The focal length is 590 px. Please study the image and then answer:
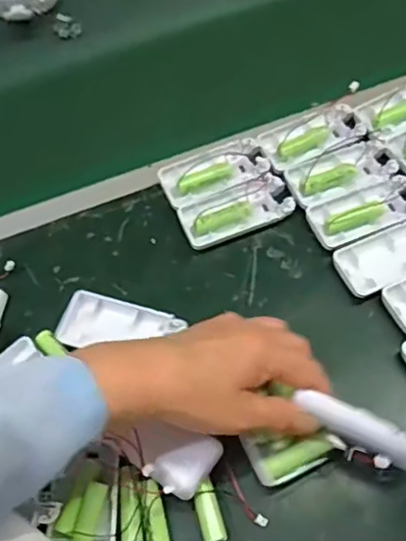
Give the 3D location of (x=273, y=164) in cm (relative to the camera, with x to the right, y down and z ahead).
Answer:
(6.3, -9.4, 52.8)

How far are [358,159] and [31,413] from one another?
1.189 ft

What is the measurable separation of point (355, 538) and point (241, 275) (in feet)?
0.701

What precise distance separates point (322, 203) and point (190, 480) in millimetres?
256

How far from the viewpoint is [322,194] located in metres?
0.508

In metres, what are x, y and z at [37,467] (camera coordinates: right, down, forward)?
(-0.086, 0.103, 0.307)

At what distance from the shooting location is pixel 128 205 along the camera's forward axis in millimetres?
529

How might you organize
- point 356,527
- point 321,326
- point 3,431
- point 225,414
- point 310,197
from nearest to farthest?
point 3,431 < point 225,414 < point 356,527 < point 321,326 < point 310,197

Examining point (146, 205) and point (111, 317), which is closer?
point (111, 317)

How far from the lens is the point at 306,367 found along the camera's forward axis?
1.185 feet

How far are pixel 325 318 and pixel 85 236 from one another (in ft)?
0.711

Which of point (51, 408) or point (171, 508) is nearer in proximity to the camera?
point (51, 408)

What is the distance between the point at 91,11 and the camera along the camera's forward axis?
692mm

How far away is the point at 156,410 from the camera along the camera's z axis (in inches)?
13.29

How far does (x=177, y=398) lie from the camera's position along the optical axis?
13.28 inches

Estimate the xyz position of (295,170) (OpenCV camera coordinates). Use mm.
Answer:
(82, -89, 526)

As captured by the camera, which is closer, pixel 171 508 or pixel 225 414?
pixel 225 414

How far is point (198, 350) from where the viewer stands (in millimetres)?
353

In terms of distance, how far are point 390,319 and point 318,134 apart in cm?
18.9

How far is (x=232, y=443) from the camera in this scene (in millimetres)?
403

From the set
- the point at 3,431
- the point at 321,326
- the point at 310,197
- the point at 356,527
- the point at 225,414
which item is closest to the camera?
the point at 3,431

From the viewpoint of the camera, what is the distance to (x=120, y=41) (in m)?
0.671

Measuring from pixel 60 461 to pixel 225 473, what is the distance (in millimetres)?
131
